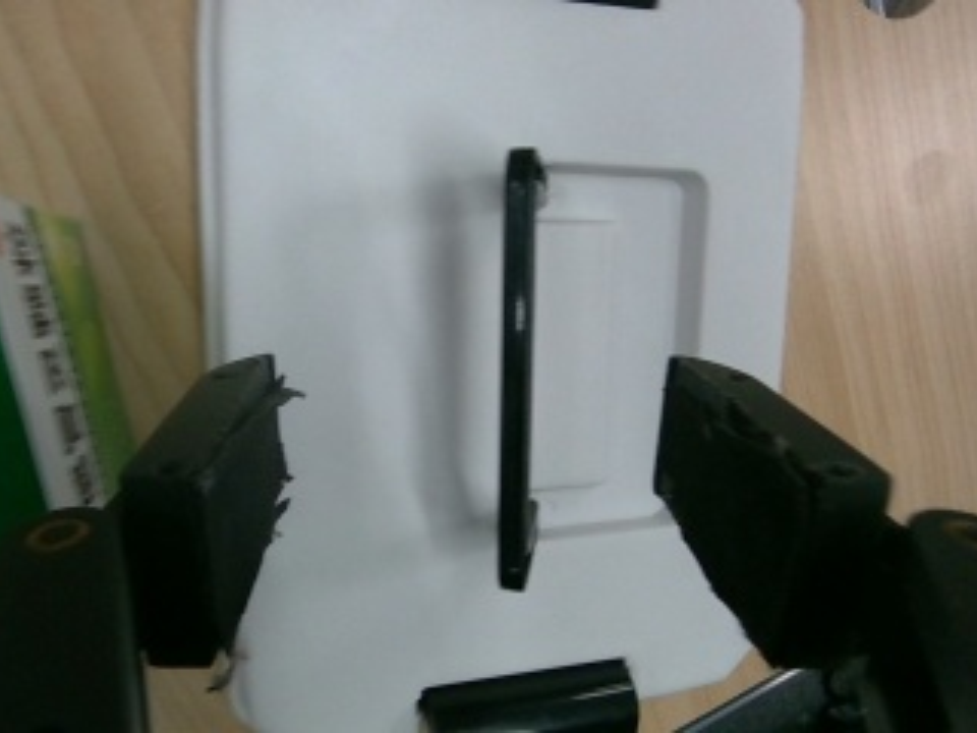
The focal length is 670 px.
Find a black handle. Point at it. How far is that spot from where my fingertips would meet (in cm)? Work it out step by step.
Where the fingertips would meet: pixel (469, 404), depth ≈ 11.2 cm
Black handle: pixel (523, 181), depth ≈ 14.6 cm
Forward = object depth − fingertip depth = 14.6 − 11.2 = 3.4 cm
Right of the fingertips ≈ 1.5 cm
Down from the fingertips ≈ -4.7 cm
Total distance = √(forward² + right² + down²) = √(3.4² + 1.5² + (-4.7)²) = 6.0 cm
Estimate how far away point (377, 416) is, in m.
0.18
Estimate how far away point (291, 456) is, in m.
0.18
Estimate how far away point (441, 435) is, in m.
0.19
